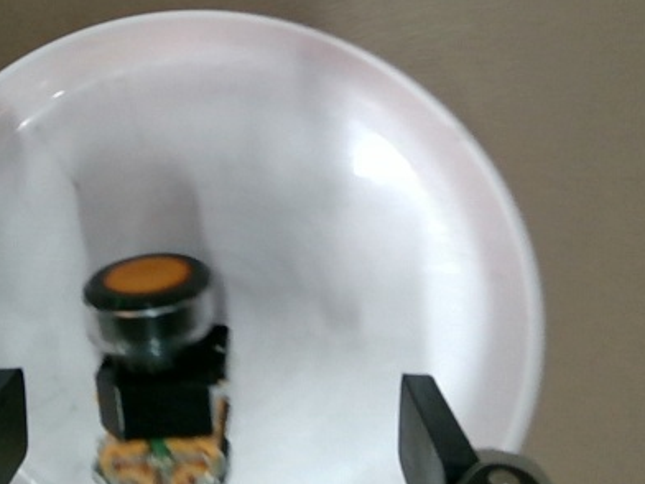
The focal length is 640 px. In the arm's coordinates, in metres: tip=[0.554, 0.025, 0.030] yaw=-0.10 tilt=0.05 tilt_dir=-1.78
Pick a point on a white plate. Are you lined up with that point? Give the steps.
White plate: pixel (389, 223)
Going straight down, the gripper lands at: (218, 389)
Offset right in the image ≈ 0.048 m
Offset up in the image ≈ 0.037 m
Image right, in the arm's axes = (cos(yaw), sin(yaw)) = (cos(-0.10), sin(-0.10)) = (0.995, -0.100)
Image up, in the arm's axes = (-sin(yaw), cos(yaw)) = (0.100, 0.995)
Move = offset right × image right + offset up × image up = 0.048 × (0.995, -0.100) + 0.037 × (0.100, 0.995) = (0.051, 0.032) m
New position = tip + move = (0.554, 0.025) + (0.051, 0.032) = (0.605, 0.057) m
Length of the move = √(0.051² + 0.032²) = 0.060 m
Lined up (within 0.02 m)? 0.060 ≥ 0.02, so no
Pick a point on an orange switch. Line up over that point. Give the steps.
Orange switch: pixel (155, 379)
Going straight down, the gripper lands at: (218, 389)
Offset right in the image ≈ -0.017 m
Offset up in the image ≈ 0.004 m
Image right, in the arm's axes = (cos(yaw), sin(yaw)) = (cos(-0.10), sin(-0.10)) = (0.995, -0.100)
Image up, in the arm's axes = (-sin(yaw), cos(yaw)) = (0.100, 0.995)
Move = offset right × image right + offset up × image up = -0.017 × (0.995, -0.100) + 0.004 × (0.100, 0.995) = (-0.017, 0.006) m
New position = tip + move = (0.554, 0.025) + (-0.017, 0.006) = (0.537, 0.031) m
Length of the move = √((-0.017)² + 0.006²) = 0.018 m
Lined up to begin with (within 0.02 m)? 0.018 < 0.02, so yes
